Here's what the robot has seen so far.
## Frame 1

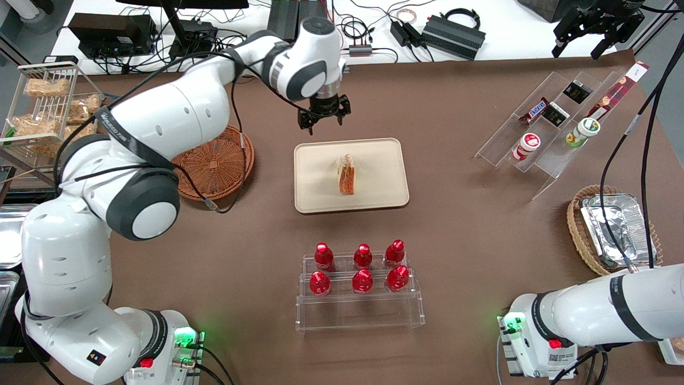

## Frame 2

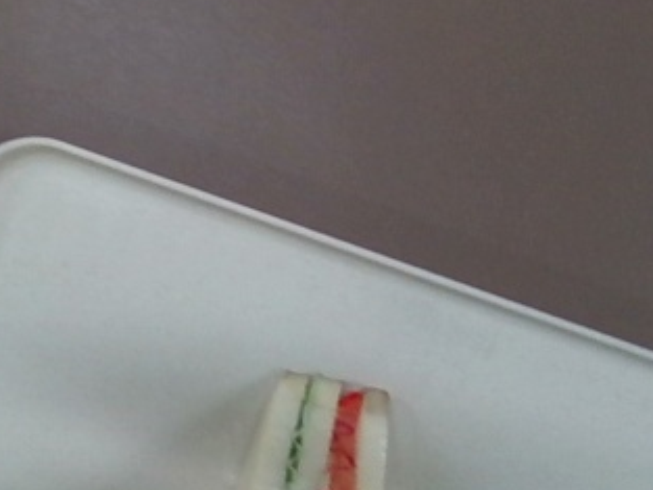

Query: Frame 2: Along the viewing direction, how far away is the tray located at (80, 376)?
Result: Around 33.6 centimeters
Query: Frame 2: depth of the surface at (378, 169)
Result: Around 34.7 centimeters
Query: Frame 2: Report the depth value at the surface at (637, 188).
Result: Around 35.9 centimeters
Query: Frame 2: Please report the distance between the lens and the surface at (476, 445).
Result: Around 35.5 centimeters
